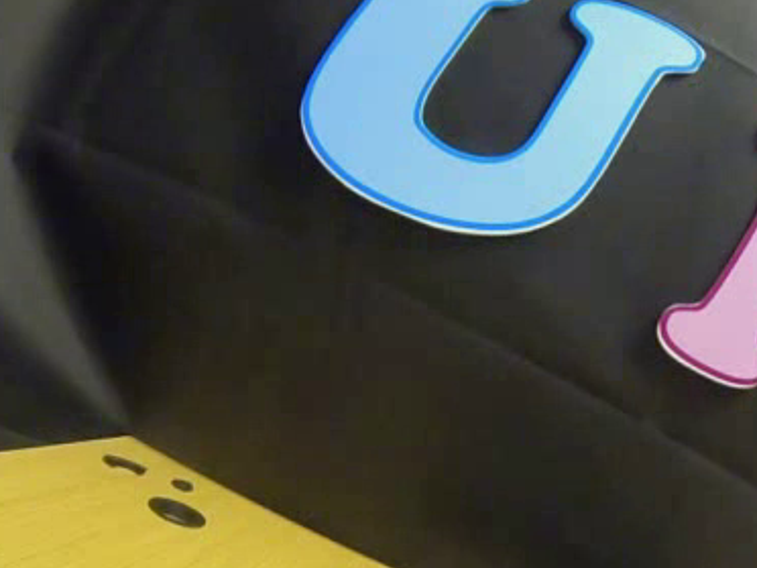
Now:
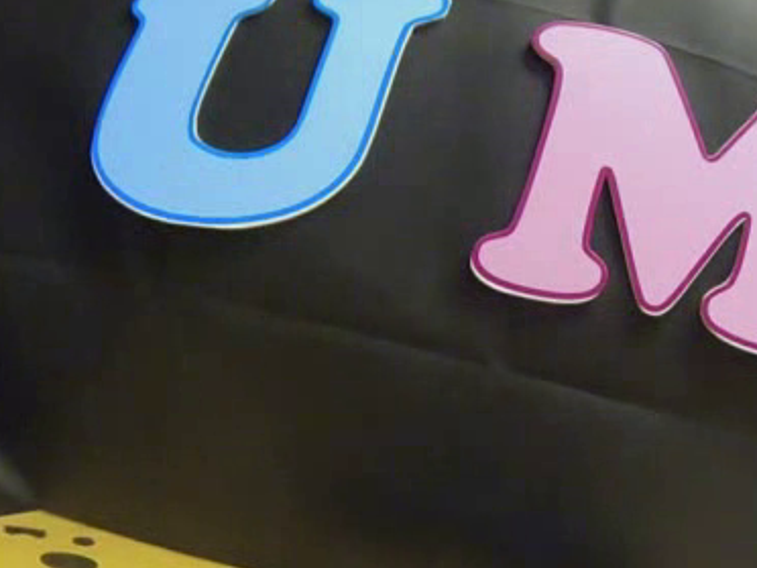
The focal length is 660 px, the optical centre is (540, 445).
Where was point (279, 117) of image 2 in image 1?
[512, 127]
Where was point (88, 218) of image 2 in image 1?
[279, 168]
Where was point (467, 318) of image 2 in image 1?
[635, 374]
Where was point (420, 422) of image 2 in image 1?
[562, 455]
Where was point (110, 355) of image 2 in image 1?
[268, 312]
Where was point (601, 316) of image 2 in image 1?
[753, 404]
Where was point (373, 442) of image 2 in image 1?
[512, 463]
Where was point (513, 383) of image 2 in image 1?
[656, 442]
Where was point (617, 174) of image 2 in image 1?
out of view
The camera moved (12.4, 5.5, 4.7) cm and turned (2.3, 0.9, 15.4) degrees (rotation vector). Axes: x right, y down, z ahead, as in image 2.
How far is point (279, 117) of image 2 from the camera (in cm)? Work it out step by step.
In image 1: (512, 127)
Lens distortion: too large to triangulate
Estimated depth: about 51.6 cm
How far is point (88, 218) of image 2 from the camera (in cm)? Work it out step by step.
In image 1: (279, 168)
Lens distortion: too large to triangulate
Estimated depth: about 50.7 cm
